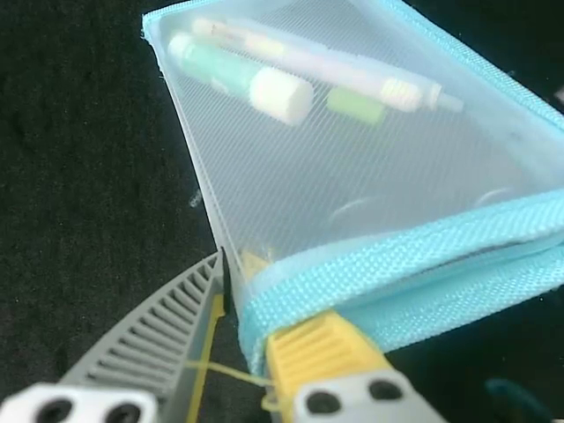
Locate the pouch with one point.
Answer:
(371,167)

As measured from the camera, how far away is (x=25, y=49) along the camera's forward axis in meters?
0.249

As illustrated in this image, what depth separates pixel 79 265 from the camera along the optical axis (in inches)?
10.09

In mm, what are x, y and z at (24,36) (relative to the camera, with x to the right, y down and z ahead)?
(-154, -105, 248)

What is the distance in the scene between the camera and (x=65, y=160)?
253mm

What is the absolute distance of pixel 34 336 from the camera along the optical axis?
0.259 meters

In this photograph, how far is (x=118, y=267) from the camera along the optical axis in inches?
10.09

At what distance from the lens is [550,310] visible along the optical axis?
0.250 metres

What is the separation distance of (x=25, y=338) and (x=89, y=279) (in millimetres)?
58

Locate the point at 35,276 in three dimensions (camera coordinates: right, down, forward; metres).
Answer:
(-0.151, 0.045, 0.257)

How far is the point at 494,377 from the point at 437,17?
22.5cm

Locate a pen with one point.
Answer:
(334, 70)

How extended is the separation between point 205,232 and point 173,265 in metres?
0.030

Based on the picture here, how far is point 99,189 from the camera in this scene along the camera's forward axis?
253mm

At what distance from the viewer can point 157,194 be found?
25.3 cm

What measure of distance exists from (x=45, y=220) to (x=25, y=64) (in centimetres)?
9.8

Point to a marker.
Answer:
(237,76)
